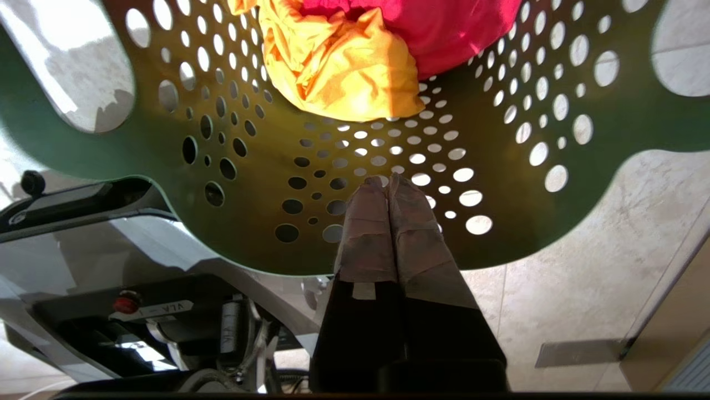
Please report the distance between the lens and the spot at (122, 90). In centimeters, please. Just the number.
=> 48.7
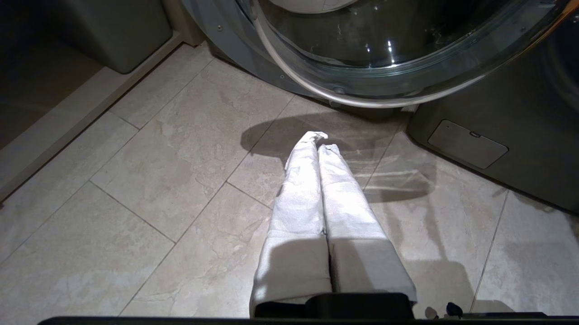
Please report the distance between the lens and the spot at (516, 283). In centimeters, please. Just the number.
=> 69.5
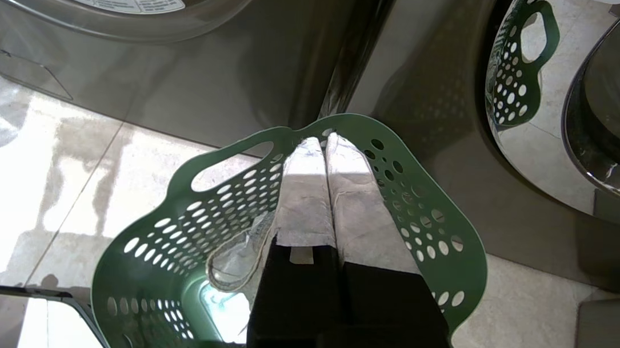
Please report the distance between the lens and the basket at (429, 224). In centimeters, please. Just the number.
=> 51.3
